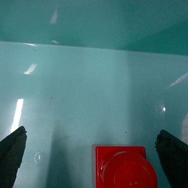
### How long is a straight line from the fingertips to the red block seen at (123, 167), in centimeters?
About 3.0 cm from the red block seen at (123, 167).

